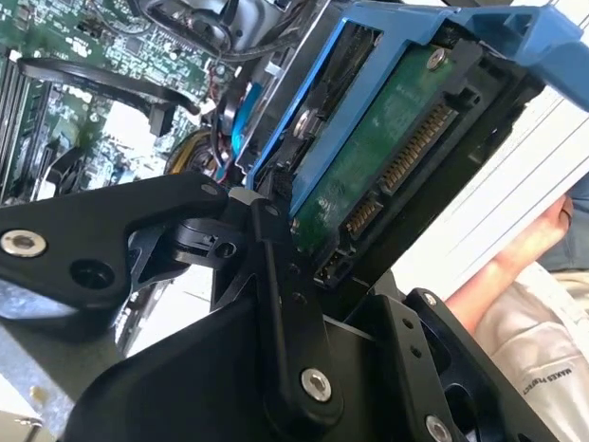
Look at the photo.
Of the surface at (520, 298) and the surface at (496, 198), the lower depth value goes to the surface at (496, 198).
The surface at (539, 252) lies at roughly 23.6 inches from the camera.
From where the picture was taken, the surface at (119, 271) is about 2.7 inches away.
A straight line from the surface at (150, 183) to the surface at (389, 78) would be 2.9 inches long.
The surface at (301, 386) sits 2.5 inches from the camera.
